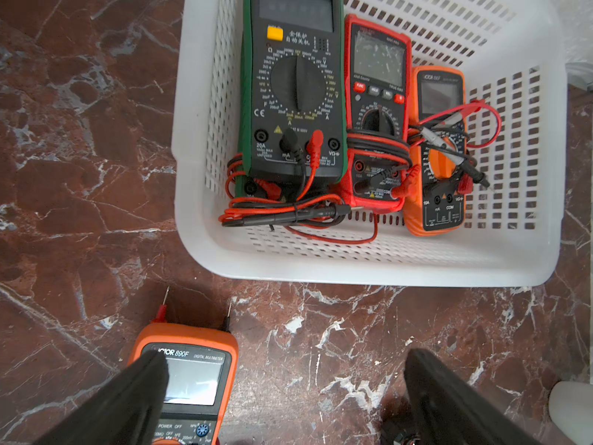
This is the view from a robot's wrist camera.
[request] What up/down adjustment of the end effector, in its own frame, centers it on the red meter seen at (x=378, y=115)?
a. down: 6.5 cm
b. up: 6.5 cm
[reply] b.
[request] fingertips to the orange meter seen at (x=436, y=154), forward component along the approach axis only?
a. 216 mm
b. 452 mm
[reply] a.
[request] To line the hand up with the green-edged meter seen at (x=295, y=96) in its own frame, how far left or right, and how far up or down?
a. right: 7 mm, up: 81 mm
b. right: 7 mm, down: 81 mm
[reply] a.
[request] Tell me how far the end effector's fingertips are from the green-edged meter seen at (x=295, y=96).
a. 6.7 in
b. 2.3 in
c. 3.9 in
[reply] a.
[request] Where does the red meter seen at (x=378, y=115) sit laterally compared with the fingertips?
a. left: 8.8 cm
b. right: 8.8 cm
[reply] b.
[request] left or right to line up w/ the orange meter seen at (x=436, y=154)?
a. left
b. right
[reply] b.
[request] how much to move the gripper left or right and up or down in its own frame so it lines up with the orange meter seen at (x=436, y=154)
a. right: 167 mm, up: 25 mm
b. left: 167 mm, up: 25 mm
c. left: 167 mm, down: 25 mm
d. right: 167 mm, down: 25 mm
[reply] a.
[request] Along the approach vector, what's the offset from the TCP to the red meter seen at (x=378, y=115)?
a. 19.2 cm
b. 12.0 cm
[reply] a.
